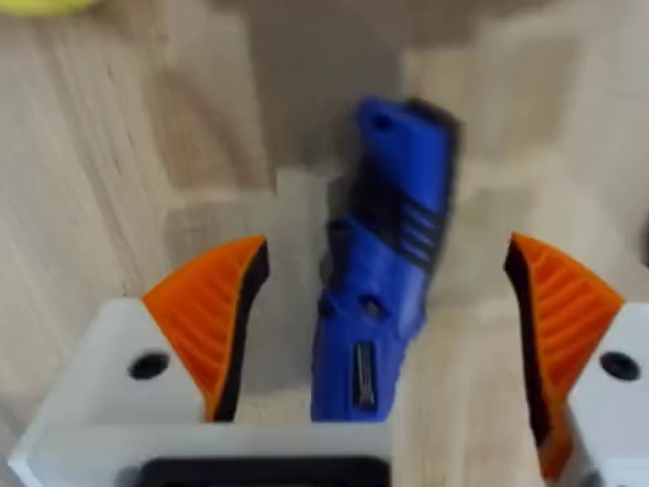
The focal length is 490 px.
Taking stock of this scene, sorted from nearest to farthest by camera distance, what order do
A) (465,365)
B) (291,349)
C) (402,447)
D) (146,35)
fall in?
(146,35), (291,349), (465,365), (402,447)

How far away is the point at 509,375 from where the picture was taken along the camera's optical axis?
0.333 metres

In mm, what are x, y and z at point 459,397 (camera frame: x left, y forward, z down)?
(-94, 339, 107)

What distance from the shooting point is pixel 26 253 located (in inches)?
9.56

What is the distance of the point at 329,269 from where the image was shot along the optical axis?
0.263m

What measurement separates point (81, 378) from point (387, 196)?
0.402 feet

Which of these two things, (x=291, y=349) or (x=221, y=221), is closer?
(x=221, y=221)

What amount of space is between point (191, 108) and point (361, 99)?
0.236 ft

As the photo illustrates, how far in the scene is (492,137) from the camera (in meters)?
0.231

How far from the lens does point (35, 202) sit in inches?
9.01

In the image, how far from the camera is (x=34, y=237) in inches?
9.39

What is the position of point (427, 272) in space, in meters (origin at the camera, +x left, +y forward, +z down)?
(-0.045, 0.210, 0.013)

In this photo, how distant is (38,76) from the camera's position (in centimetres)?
20.0

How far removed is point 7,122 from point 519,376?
1.062 feet

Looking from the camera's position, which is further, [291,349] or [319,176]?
[291,349]

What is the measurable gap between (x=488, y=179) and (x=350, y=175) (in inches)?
2.80

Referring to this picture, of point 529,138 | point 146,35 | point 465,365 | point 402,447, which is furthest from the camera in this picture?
point 402,447

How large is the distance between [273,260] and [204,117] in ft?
0.266

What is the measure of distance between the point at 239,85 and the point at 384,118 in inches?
2.47

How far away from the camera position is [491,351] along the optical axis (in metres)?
0.317

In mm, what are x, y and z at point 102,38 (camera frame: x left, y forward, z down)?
(83, 193, -77)

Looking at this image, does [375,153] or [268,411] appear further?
[268,411]

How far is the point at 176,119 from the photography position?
0.700ft
